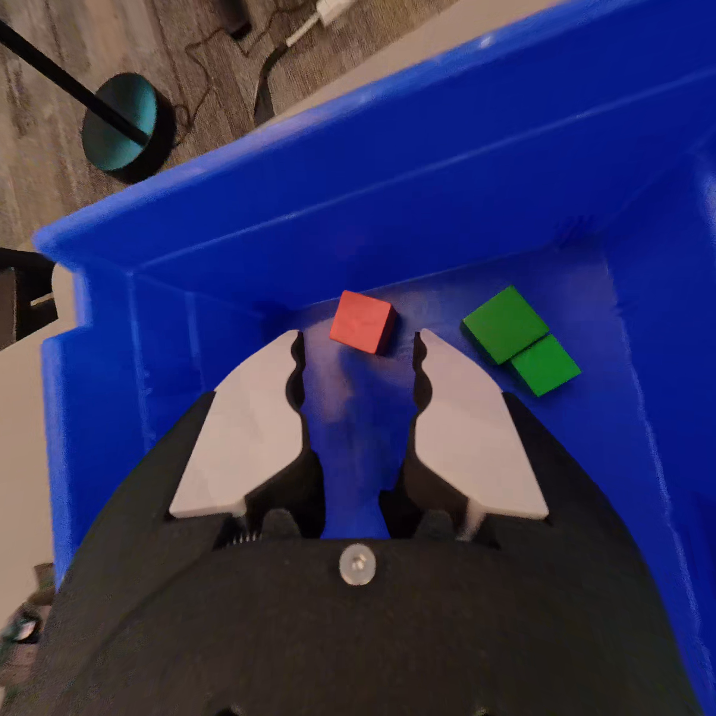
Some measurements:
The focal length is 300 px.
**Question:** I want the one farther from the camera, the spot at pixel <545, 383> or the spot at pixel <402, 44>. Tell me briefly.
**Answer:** The spot at pixel <402, 44> is the farther one.

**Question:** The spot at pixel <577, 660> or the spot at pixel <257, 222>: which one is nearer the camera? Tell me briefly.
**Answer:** the spot at pixel <577, 660>

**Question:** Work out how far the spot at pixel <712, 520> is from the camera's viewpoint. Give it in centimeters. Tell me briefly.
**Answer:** Roughly 10.9 centimetres.

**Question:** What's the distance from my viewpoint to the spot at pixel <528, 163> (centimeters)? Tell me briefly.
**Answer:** Roughly 9.4 centimetres.

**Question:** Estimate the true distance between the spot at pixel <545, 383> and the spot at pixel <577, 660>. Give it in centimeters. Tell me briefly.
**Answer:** Estimated: 10.4 centimetres.

